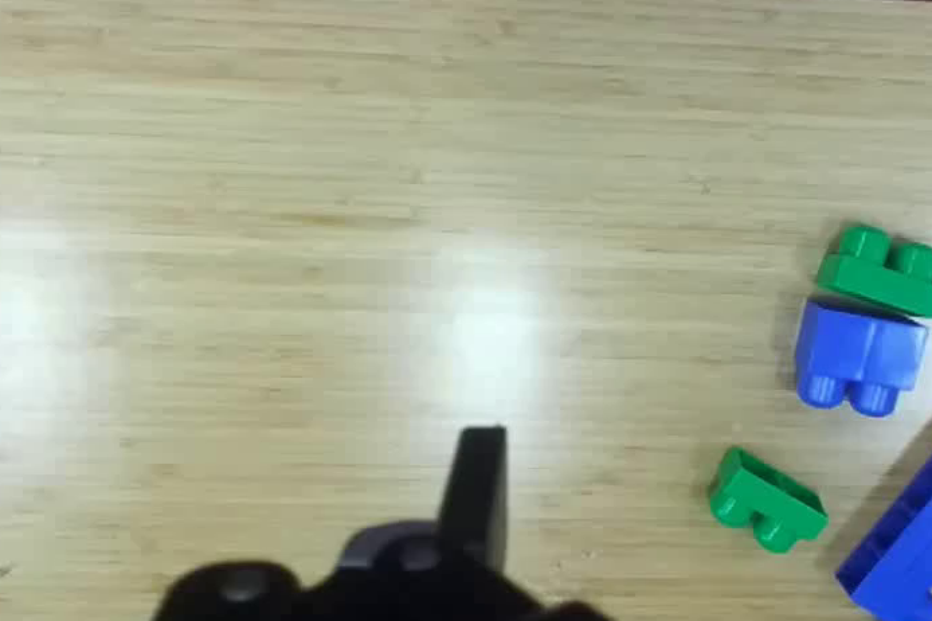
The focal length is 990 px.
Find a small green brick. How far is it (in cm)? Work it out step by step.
Location: (760, 498)
Endpoints: (716, 476), (815, 535)
Span in pixels = √((815 - 716)² + (535 - 476)²) = 115 px
Real span ≈ 6.9 cm
Depth = focal length × real span / span in pixels = 990 × 6.9 / 115 = 59.4 cm
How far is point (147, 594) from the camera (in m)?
0.59
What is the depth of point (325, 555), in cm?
59.3
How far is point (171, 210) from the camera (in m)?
0.54
